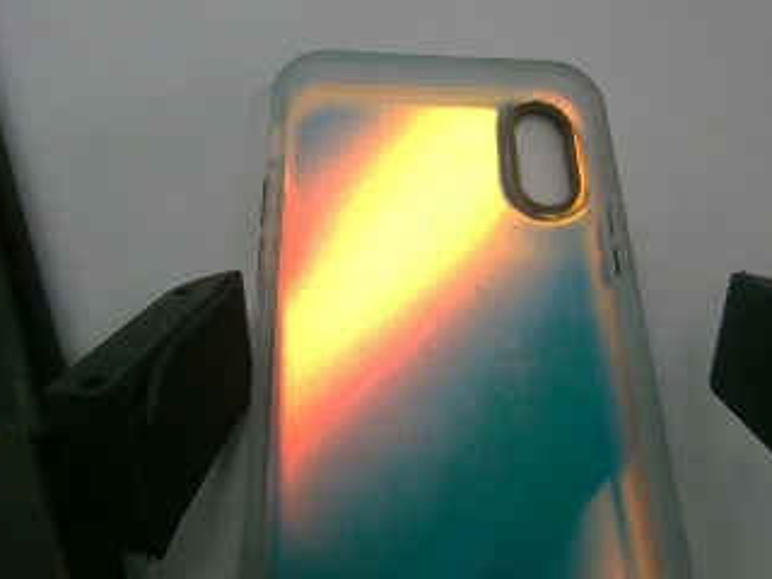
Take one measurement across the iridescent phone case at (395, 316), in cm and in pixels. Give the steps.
Actual size ≈ 8.0 cm
Edge pixels: (259, 316), (642, 316)
Size in pixels = 642 − 259 = 383 px
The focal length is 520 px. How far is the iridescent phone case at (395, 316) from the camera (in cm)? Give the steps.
Distance = focal length × actual size / size in pixels = 520 × 8.0 / 383 = 10.9 cm
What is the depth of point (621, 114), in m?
0.13
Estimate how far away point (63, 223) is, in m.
0.10
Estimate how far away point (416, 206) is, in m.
0.11
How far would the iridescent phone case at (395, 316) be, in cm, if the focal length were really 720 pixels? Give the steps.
Distance = focal length × actual size / size in pixels = 720 × 8.0 / 383 = 15.0 cm
